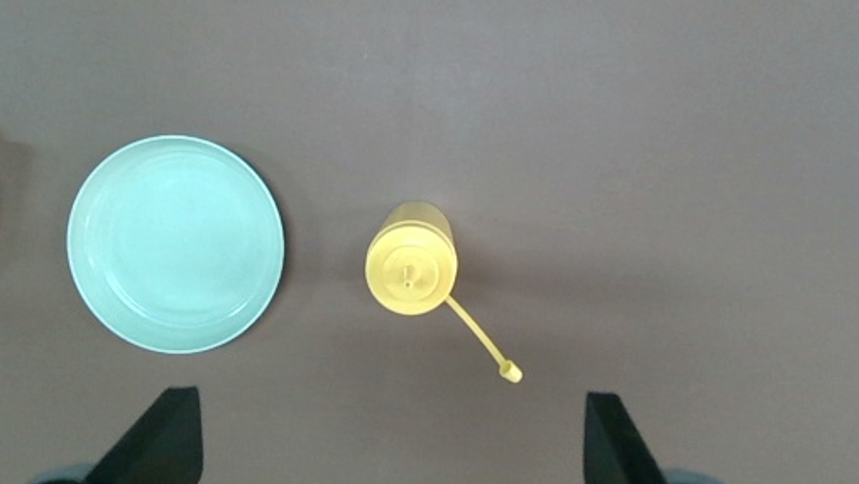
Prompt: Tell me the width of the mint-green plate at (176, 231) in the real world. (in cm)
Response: 19.5 centimeters

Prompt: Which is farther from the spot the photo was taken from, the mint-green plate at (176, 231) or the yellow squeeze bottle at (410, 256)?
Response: The mint-green plate

